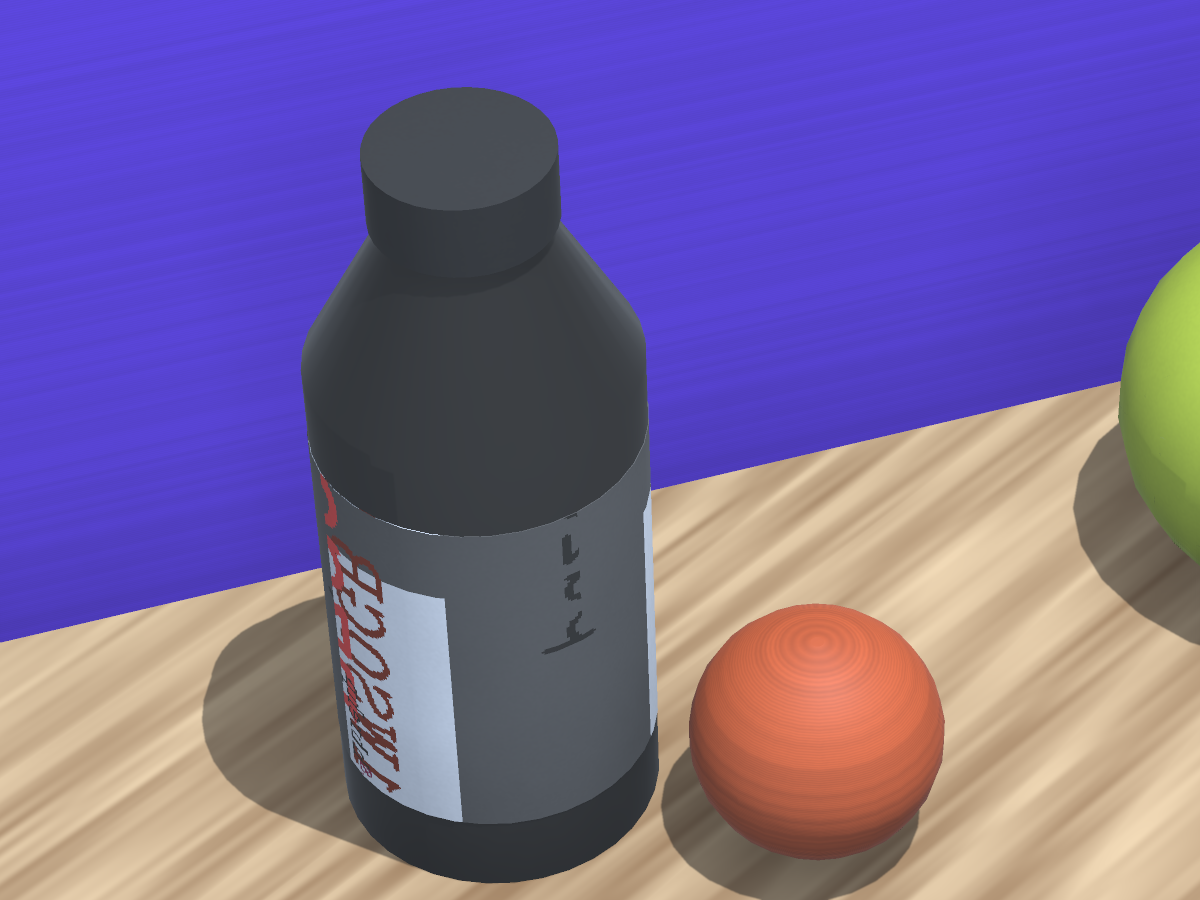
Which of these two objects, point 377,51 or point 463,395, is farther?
point 377,51

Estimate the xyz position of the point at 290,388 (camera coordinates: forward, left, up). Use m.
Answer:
(0.701, 0.054, 0.011)

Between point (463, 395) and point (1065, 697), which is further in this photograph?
point (1065, 697)

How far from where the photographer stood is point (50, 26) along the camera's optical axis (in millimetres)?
637

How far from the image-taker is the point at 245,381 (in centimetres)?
69.7

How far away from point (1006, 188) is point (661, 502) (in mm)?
87

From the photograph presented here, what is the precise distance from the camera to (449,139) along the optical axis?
1.981ft

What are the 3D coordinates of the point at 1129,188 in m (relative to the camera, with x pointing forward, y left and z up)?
(0.730, -0.097, 0.048)

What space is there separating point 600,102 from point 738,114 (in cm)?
2.6

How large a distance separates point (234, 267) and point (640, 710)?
0.102 m

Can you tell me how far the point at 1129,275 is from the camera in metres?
0.745

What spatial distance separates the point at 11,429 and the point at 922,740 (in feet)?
0.545

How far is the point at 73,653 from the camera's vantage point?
0.718 m

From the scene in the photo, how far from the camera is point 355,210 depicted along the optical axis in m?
0.680

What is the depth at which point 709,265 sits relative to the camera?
0.712 metres

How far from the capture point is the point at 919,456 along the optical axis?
74.9 centimetres

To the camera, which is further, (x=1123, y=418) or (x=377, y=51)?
(x=1123, y=418)
